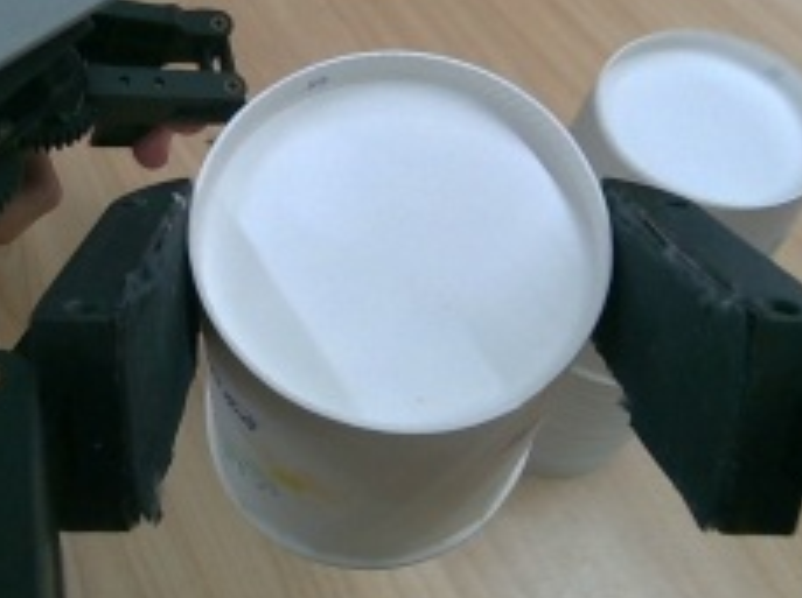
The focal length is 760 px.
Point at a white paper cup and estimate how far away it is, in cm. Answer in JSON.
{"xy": [404, 243], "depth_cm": 9.0}
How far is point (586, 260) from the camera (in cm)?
8.9
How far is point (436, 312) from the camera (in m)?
0.085
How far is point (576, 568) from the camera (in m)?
0.281
